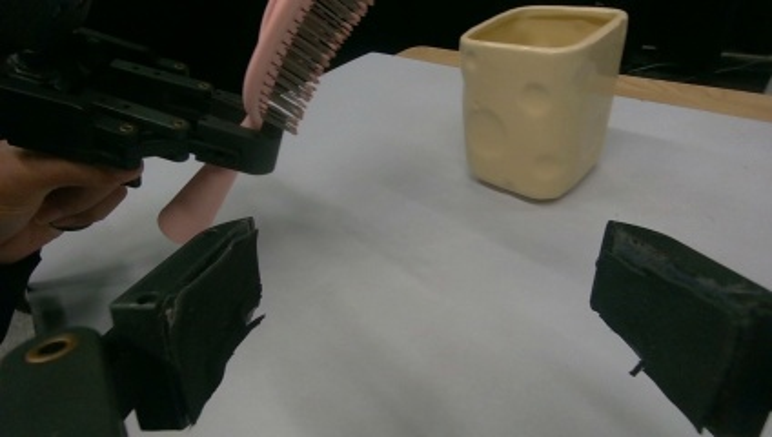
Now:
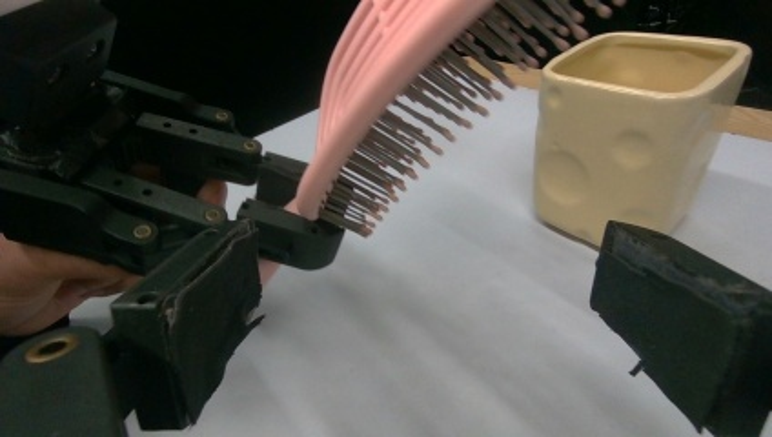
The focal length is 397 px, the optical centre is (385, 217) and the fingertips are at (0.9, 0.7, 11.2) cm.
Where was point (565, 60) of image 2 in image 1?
[481, 30]
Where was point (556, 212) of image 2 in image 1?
[485, 168]
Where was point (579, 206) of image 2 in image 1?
[502, 159]
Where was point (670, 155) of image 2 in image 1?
[565, 103]
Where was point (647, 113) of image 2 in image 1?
[542, 67]
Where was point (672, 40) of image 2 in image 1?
[568, 10]
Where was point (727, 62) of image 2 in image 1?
[607, 24]
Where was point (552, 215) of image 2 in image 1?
[483, 172]
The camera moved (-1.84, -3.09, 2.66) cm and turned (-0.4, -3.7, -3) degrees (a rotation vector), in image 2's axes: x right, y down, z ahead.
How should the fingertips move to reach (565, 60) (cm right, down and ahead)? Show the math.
Match in image 1: (481, 30)
Lens distortion: small
Without the rotation = (481, 30) rotated by (0.4, 3.7, 3) degrees = (519, 29)
Parallax in x = 519 - 565 = -46 px
Pixels from centre = 519 - 385 = 134 px
Depth = (focal length × move right - pixels from centre × move ahead) / parallax = (397 × (-1.84) - 134 × 2.66) / (-46) = (-730.48 - 356.44) / (-46) = -1086.92 / (-46) = 23.6 cm
Right of the camera = (x - centre x) × depth / focal length = (565 - 385) × 23.6 / 397 = 10.7 cm
Down from the camera = (y - centre y) × depth / focal length = (60 - 217) × 23.6 / 397 = -9.3 cm
Offset = (right, down, depth) - fingertips = (10.7, -9.3, 23.6) - (0.9, 0.7, 11.2) = (9.8, -10.0, 12.4) cm
Is that point where the fingertips would close? no
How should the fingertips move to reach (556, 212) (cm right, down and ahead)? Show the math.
Match in image 1: (485, 168)
Lens distortion: small
Without the rotation = (485, 168) rotated by (0.4, 3.7, 3) degrees = (515, 170)
Parallax in y = 170 - 212 = -42 px
Pixels from centre = 170 - 217 = -47 px
Depth = (focal length × move down - pixels from centre × move ahead) / parallax = (397 × (-3.09) - (-47) × 2.66) / (-42) = (-1226.73 - (-125.02)) / (-42) = -1101.71 / (-42) = 26.2 cm
Right of the camera = (x - centre x) × depth / focal length = (556 - 385) × 26.2 / 397 = 11.3 cm
Down from the camera = (y - centre y) × depth / focal length = (212 - 217) × 26.2 / 397 = -0.3 cm
Offset = (right, down, depth) - fingertips = (11.3, -0.3, 26.2) - (0.9, 0.7, 11.2) = (10.4, -1.0, 15.0) cm
Is that point where the fingertips would close? no
